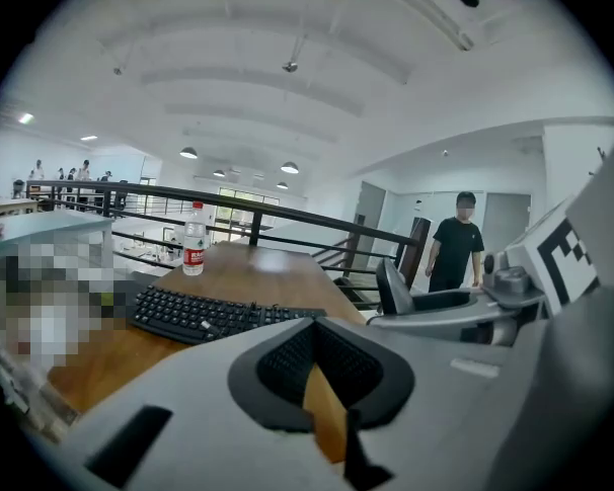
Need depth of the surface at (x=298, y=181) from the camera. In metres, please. Depth: 6.14 meters.
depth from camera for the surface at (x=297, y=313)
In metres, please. Looks like 0.33 meters.
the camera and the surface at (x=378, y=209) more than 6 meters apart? Nope
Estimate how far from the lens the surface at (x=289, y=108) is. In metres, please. 2.96 meters or so.
